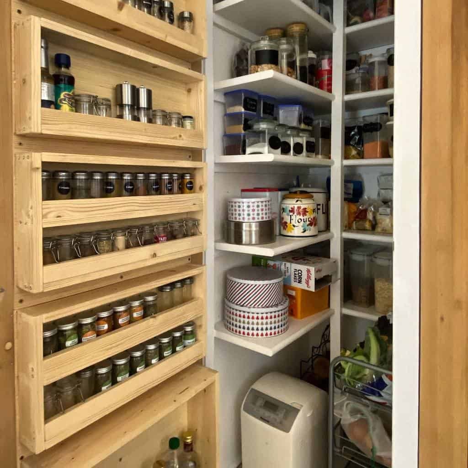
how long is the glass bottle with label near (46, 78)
0.20 m.

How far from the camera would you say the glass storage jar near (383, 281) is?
2.44 m.

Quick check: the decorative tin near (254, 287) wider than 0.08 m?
Yes.

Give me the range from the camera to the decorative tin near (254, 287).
2.19 m.

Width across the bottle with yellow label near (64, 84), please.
0.06 m.

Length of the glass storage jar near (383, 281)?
0.26 m.

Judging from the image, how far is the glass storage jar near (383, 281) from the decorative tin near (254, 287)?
0.59 m.

